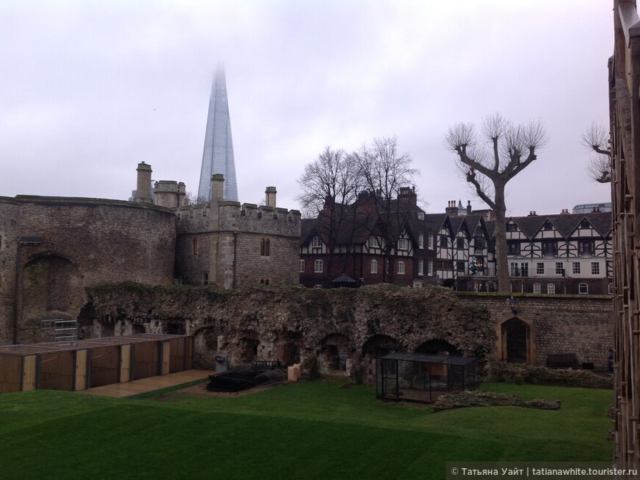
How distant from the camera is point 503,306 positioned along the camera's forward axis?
28.9 m

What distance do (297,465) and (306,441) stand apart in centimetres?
138

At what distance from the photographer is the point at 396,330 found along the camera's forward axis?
834 inches

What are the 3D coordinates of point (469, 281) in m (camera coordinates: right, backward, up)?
(12.82, -47.38, -3.59)

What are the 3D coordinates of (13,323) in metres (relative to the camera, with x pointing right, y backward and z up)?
(-14.95, -26.87, -4.09)

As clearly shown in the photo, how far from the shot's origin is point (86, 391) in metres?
20.1

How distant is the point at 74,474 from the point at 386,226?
32.1 meters

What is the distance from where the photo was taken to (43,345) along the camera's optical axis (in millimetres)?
21274

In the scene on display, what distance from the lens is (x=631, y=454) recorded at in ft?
20.6

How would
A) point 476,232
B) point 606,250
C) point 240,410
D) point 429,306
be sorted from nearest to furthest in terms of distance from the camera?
point 240,410 < point 429,306 < point 606,250 < point 476,232

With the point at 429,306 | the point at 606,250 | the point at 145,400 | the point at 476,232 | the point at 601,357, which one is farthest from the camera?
the point at 476,232

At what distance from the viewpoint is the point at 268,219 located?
34060 mm

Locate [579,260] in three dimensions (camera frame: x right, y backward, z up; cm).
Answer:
(2270, -4827, -178)

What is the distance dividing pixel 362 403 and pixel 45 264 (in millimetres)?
18629

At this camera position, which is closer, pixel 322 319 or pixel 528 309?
pixel 322 319

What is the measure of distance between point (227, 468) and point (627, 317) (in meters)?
7.00

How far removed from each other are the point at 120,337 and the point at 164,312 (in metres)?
2.92

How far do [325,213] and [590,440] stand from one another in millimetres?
33118

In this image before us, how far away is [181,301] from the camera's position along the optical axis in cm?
2667

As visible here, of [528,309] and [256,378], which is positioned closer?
[256,378]

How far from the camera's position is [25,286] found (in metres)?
27.2

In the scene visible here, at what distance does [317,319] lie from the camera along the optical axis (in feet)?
76.6

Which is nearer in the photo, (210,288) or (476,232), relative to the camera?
(210,288)
